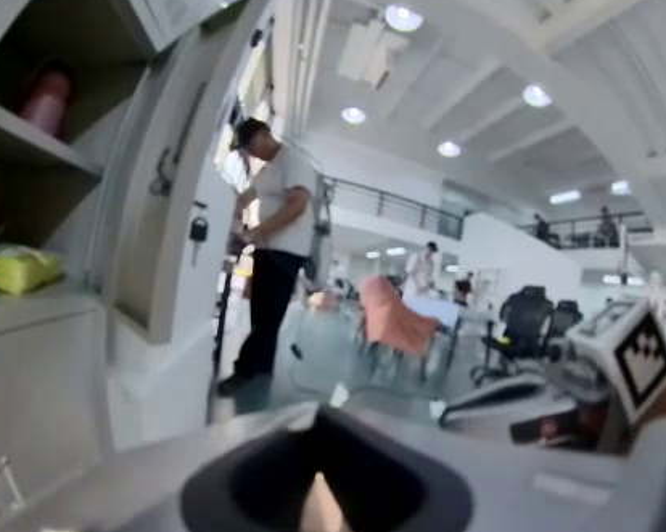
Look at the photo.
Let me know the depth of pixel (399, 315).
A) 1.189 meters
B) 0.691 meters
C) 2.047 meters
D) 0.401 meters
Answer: C
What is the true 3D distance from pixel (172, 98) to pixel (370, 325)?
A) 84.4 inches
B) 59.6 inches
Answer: A
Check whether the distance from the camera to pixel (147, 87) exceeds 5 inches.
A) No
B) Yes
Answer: B
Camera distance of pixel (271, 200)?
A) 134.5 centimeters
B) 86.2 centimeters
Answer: A
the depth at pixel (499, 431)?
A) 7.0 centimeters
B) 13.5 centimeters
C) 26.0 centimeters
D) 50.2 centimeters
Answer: B
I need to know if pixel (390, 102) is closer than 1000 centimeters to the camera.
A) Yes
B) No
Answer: A
